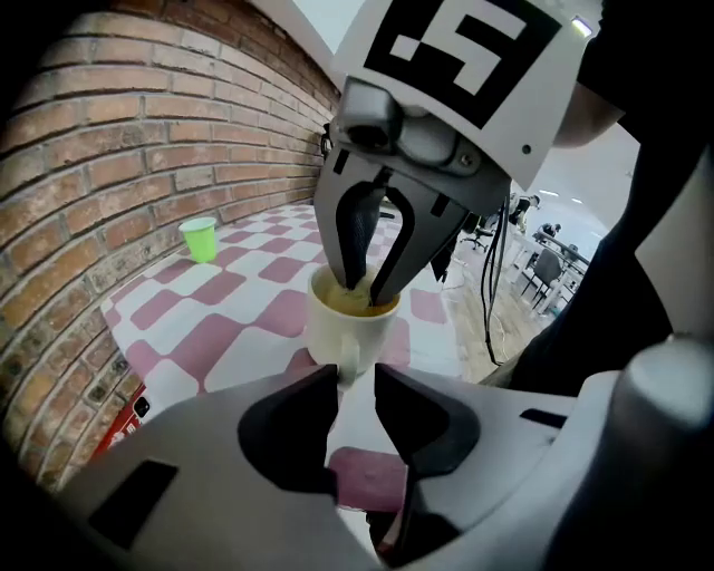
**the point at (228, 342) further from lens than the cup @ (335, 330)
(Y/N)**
Y

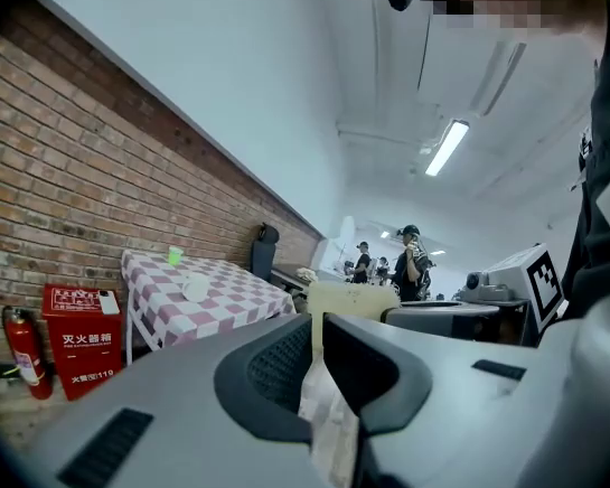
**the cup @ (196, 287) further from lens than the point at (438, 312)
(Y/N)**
Y

